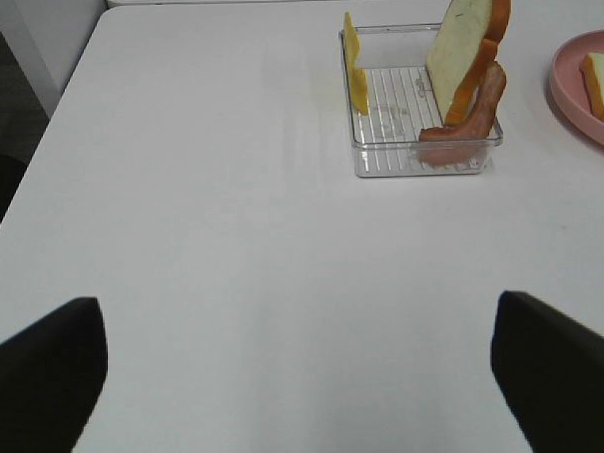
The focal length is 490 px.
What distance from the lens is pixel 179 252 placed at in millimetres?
426

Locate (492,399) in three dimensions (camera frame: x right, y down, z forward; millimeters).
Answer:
(130, 118, 347)

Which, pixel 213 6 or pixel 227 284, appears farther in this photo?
pixel 213 6

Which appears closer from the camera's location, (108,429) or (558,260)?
(108,429)

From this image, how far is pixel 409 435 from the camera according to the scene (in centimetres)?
33.4

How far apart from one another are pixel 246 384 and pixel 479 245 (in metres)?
0.224

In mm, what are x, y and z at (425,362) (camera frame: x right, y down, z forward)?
(89, 98, 363)

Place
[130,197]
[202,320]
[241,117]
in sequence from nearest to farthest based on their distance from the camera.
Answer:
[202,320] → [130,197] → [241,117]

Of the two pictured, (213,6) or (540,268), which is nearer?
(540,268)

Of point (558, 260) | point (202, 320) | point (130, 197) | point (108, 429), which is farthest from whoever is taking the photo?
point (130, 197)

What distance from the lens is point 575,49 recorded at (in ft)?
1.820

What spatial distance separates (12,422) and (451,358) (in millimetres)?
327

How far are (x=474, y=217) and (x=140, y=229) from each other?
0.982 feet

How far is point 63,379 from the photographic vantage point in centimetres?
10.2

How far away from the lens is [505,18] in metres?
0.423

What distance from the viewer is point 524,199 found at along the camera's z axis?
0.455m

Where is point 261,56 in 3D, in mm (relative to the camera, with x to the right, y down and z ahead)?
(-51, -210, 599)

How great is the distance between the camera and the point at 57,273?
1.363ft

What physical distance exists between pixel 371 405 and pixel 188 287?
16.9 centimetres

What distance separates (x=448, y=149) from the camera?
1.486 ft

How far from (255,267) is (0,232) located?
234 mm

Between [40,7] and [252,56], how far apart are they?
237mm

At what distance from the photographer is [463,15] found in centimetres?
47.7
